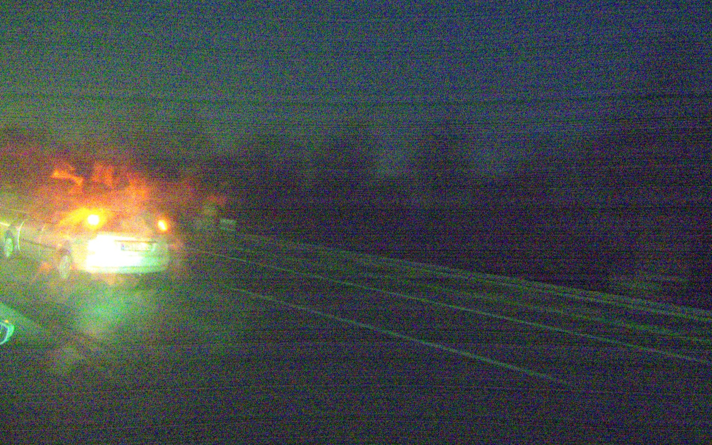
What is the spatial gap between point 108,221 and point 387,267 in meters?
11.8

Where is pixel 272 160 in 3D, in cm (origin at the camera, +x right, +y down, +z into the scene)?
(-673, -541, 2874)

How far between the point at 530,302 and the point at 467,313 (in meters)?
4.70

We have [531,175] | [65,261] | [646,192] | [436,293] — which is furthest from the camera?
[531,175]

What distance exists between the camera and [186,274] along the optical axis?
6.28 m

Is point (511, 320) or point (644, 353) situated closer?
point (644, 353)

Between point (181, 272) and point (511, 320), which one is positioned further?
point (511, 320)

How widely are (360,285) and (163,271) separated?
5825 millimetres

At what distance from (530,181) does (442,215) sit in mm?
5869

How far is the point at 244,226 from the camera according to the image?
28.1 meters

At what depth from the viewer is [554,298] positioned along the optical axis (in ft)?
45.1

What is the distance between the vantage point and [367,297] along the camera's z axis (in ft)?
29.4

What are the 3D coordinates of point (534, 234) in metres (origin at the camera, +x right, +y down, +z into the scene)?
(9.46, 0.10, 19.55)

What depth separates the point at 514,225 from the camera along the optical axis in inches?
739

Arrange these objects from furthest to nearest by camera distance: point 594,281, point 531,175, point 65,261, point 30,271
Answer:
point 531,175 > point 594,281 > point 30,271 > point 65,261

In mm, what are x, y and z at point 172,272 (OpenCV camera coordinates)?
(-3060, 634, 6053)

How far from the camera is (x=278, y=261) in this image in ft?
46.0

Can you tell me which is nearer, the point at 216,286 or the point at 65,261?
the point at 65,261

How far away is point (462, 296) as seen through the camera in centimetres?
1147

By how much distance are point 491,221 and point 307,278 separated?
1364cm

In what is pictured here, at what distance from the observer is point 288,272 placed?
11.8 m

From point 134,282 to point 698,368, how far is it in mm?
9346

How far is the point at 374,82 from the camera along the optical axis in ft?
3.58
